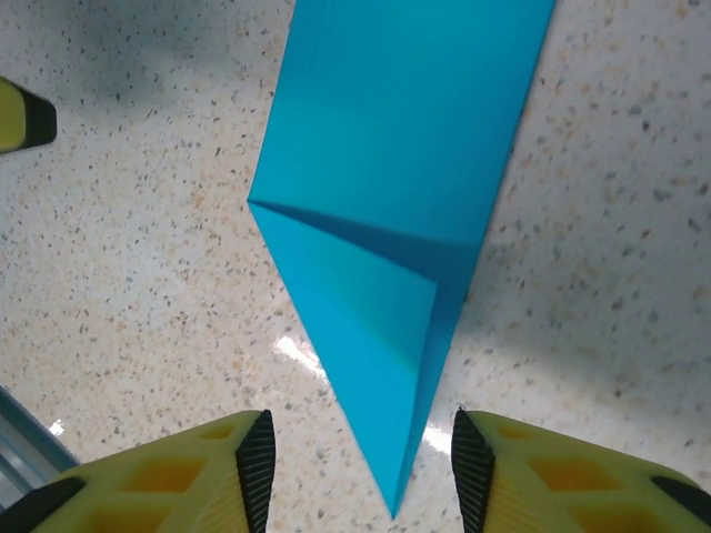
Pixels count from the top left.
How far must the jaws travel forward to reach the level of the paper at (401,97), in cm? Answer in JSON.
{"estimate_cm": 10.2}
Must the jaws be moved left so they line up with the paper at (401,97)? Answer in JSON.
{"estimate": false}
